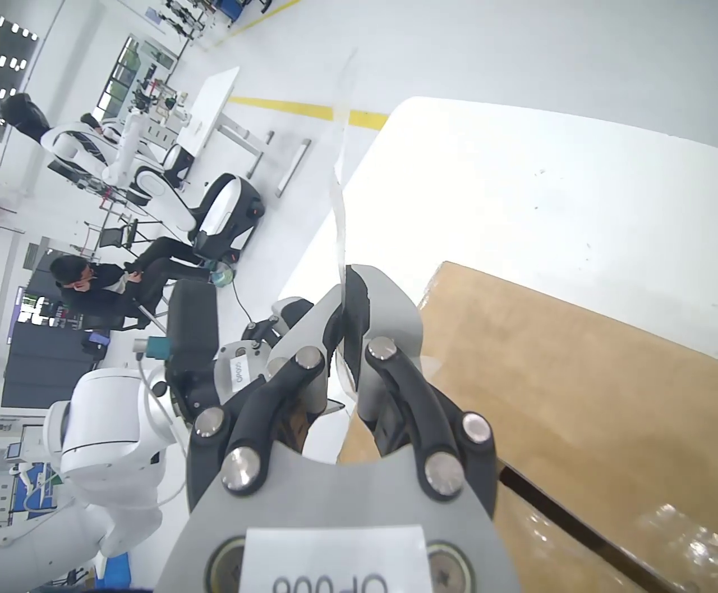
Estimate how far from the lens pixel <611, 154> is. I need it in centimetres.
approx. 30 centimetres

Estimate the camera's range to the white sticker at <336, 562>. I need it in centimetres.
approx. 4 centimetres

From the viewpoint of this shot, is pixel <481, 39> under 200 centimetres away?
yes

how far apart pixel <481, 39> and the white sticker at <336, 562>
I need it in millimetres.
approx. 1777 millimetres

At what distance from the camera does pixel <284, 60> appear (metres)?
approx. 2.67 metres

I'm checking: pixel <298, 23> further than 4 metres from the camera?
no

